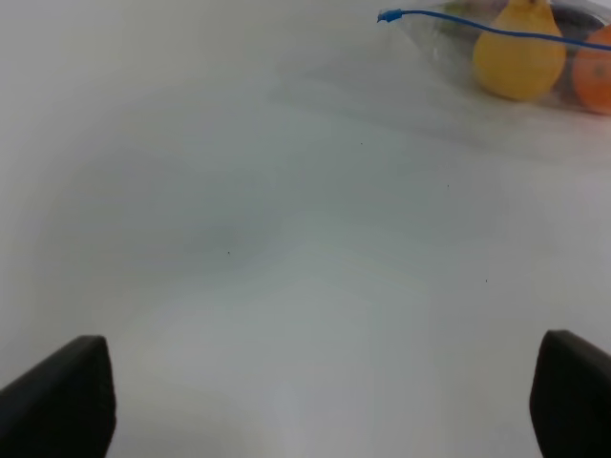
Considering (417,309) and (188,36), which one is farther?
(188,36)

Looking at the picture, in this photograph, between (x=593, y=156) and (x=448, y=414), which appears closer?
(x=448, y=414)

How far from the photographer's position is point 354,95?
0.554m

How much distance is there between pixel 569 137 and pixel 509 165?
0.227ft

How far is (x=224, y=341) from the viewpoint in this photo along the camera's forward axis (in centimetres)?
39.6

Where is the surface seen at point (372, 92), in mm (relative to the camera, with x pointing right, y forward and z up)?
(66, 557, 128)

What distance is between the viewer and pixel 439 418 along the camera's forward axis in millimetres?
366

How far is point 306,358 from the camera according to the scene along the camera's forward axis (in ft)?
1.277

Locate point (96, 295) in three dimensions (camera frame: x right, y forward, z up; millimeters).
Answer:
(-148, 418, -50)

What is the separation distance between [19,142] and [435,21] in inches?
16.13

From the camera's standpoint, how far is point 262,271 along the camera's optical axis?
1.415 feet

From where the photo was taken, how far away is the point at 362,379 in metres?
0.381

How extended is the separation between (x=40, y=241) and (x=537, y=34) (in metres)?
0.426

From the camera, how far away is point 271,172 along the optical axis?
49.2 cm

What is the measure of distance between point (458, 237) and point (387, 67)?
0.214 metres

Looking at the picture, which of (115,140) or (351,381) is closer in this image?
(351,381)

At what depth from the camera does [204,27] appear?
61.4cm

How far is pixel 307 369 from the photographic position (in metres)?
0.384

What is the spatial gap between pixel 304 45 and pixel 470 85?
0.563ft

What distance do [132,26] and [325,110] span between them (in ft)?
0.772

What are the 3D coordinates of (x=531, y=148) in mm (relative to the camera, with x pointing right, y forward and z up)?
(199, 513, 68)
